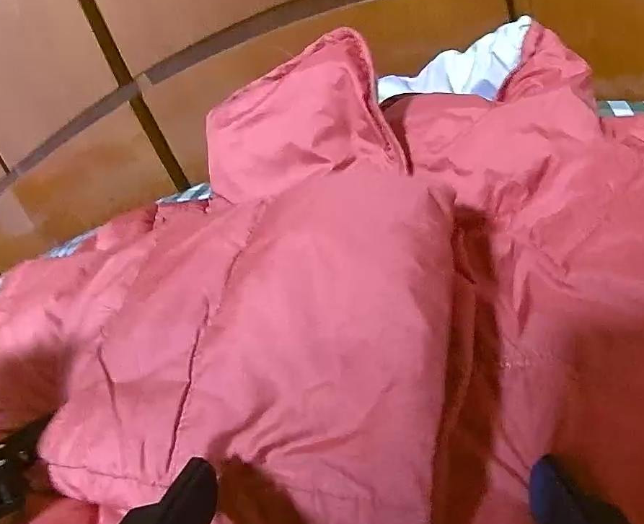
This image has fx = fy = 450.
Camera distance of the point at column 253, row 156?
Around 0.240 meters.

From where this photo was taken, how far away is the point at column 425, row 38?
The point at column 425, row 38 sits about 0.294 meters away.

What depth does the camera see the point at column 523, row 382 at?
0.110 meters, roughly.

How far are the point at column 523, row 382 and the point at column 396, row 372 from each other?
~0.036 meters

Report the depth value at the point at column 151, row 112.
Roughly 0.435 meters.

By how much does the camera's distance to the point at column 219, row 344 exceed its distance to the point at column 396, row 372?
About 0.032 meters further away.

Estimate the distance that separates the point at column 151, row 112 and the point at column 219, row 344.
Close to 0.379 meters.

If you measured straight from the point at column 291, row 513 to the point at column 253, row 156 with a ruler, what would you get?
The distance is about 0.187 meters.

